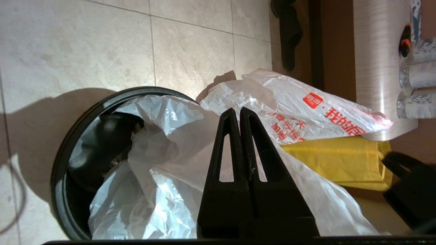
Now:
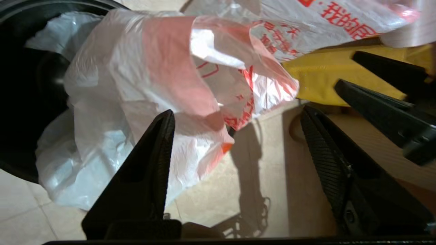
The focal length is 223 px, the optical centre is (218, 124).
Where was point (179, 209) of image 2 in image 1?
out of view
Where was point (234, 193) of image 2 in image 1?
out of view
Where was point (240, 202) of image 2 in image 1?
out of view
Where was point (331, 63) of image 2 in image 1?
[320, 148]
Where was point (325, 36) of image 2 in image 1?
[326, 130]
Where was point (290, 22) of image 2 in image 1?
[299, 118]
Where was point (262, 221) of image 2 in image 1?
out of view
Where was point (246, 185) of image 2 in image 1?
out of view
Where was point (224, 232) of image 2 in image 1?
out of view
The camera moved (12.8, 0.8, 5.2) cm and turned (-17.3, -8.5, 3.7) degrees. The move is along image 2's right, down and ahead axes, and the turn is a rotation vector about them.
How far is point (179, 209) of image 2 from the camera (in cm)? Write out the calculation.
Same point in image 1: out of view, so can't triangulate
Estimated depth ~ 72.1 cm
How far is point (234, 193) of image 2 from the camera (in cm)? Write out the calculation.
Same point in image 1: out of view, so can't triangulate
Estimated depth ~ 83.3 cm
